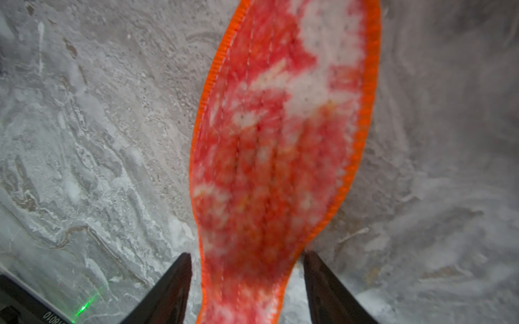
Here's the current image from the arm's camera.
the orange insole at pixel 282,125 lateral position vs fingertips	right: 1.2 cm
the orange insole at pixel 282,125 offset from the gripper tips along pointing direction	0.7 cm
